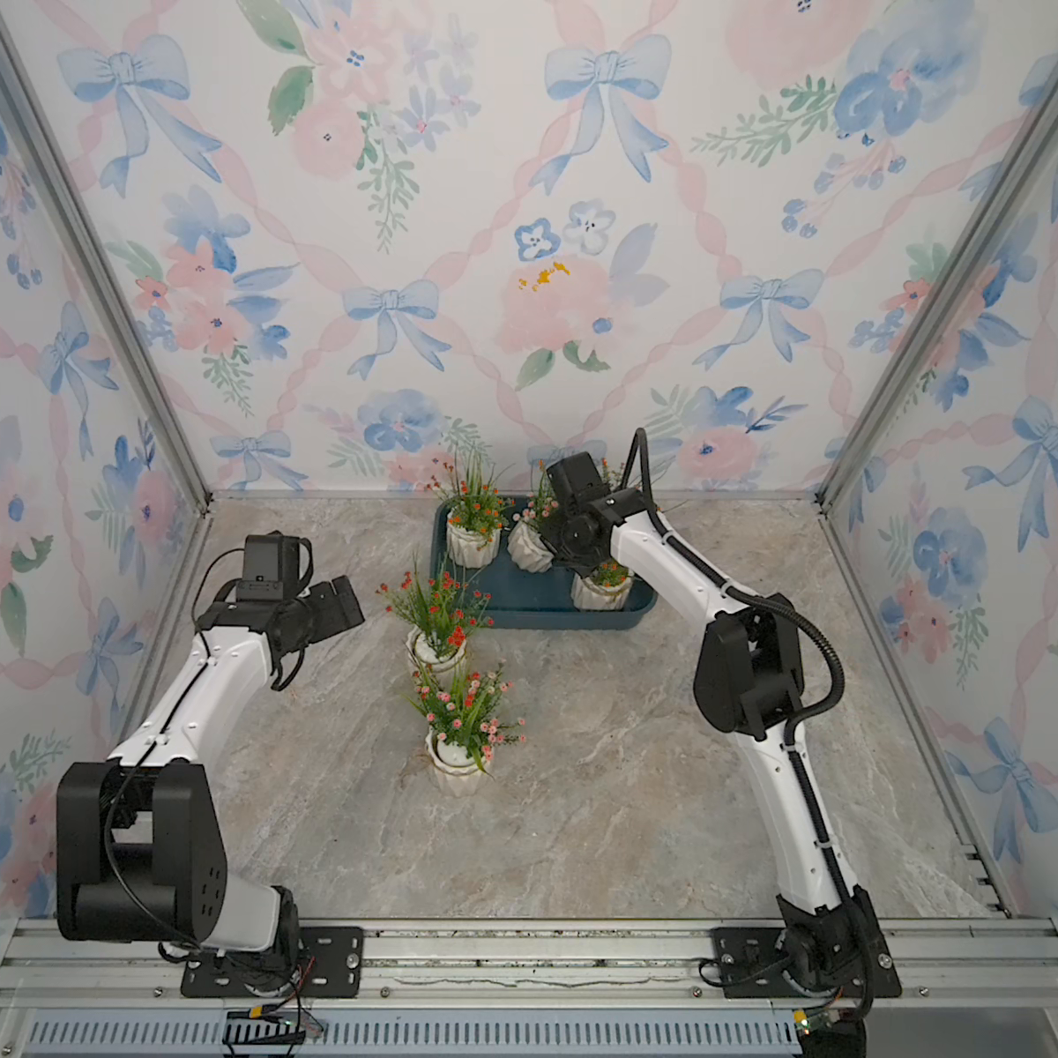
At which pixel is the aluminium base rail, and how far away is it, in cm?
(972, 964), 77.7 cm
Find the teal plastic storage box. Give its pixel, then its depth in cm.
(506, 548), 109.6 cm
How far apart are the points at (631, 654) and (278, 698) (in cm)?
53.9
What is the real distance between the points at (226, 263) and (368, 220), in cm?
21.8
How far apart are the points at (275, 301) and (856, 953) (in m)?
1.082
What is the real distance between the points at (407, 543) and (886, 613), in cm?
82.7
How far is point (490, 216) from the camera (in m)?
0.895
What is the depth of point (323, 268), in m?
0.944
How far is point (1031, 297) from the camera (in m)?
0.821
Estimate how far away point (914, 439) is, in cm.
104.4
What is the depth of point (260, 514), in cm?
121.3
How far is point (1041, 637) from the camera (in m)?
0.796
